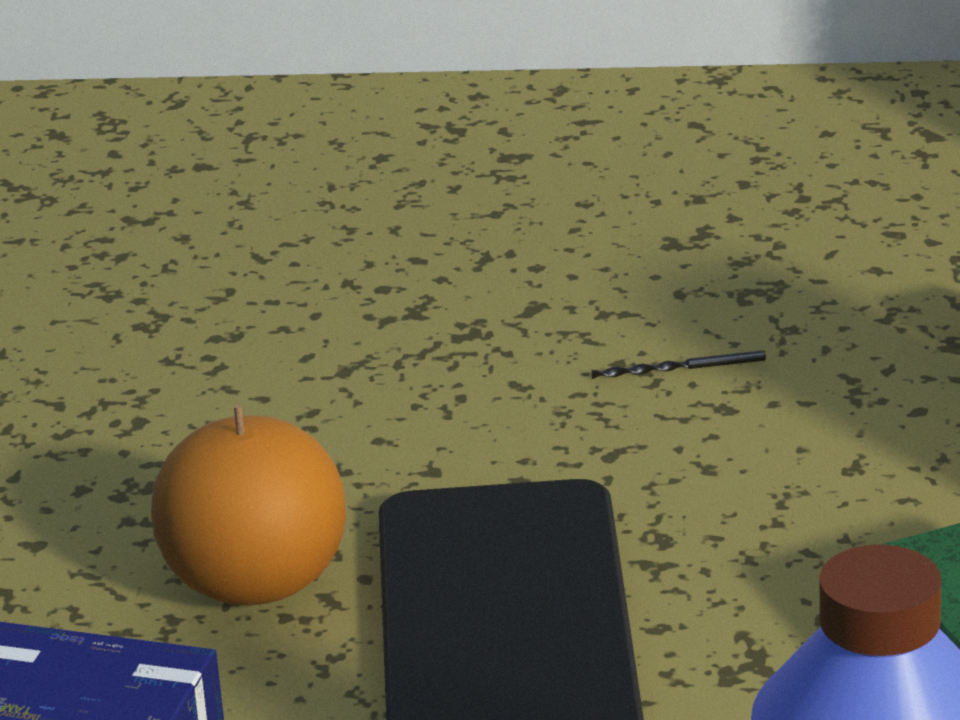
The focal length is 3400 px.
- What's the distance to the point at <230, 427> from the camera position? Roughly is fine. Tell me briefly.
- The point at <230, 427> sits about 1.08 m away.
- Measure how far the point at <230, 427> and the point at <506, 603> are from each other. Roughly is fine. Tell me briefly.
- About 0.10 m, straight-line.
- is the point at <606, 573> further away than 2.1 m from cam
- nope
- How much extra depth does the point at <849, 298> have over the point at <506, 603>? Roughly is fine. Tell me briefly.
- I'd say 0.17 m.
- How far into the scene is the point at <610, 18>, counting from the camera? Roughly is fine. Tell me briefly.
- About 1.42 m.
